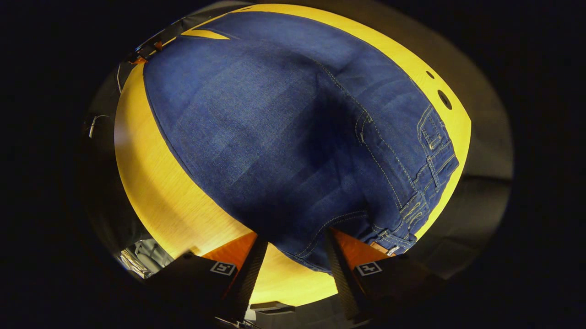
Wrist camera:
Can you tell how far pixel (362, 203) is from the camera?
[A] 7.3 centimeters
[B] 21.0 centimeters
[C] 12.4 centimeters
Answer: [C]
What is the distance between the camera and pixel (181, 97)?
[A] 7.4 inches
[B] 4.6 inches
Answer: [B]
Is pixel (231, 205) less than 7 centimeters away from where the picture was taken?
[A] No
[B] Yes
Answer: [A]
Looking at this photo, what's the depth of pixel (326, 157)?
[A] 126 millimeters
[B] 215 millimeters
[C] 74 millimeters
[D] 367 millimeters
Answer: [A]
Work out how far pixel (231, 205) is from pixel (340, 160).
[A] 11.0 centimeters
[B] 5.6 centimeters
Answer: [A]
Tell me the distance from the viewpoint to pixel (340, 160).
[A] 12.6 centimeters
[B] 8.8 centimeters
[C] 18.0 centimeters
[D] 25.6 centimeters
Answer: [A]
